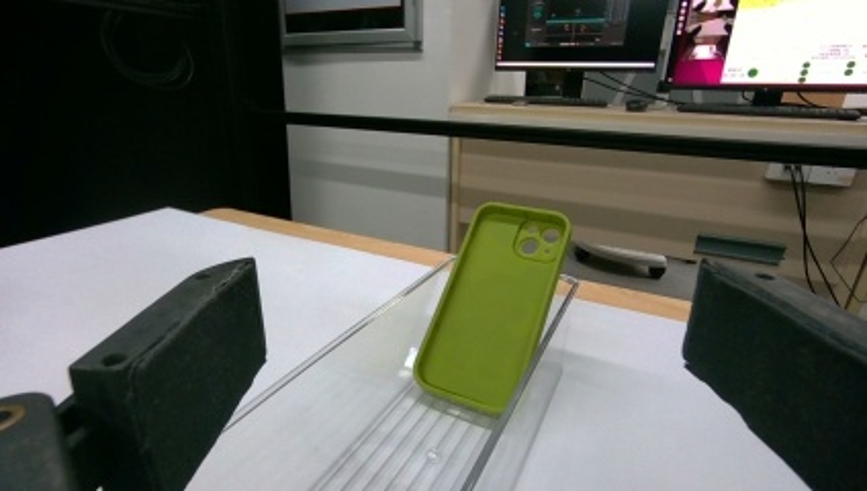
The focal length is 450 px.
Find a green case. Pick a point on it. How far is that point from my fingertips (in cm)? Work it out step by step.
Where the fingertips would meet: at (467, 270), depth ≈ 11.2 cm
Green case: at (485, 328), depth ≈ 30.8 cm
Forward = object depth − fingertip depth = 30.8 − 11.2 = 19.6 cm
Right of the fingertips ≈ 2.8 cm
Down from the fingertips ≈ 5.1 cm
Distance = √(forward² + right² + down²) = √(19.6² + 2.8² + 5.1²) = 20.4 cm
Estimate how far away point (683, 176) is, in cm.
127.3
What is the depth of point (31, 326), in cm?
37.4
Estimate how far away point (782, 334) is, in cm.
6.9
